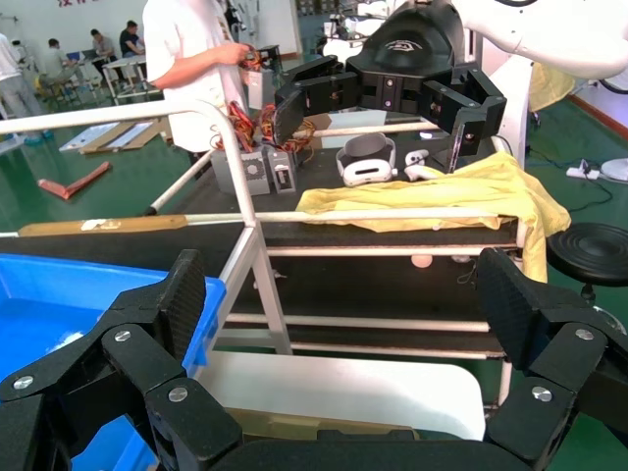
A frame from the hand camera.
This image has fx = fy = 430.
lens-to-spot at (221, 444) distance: 0.08 m
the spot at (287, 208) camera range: 1.28 m
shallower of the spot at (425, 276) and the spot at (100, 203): the spot at (425, 276)
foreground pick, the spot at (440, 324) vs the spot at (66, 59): the spot at (440, 324)
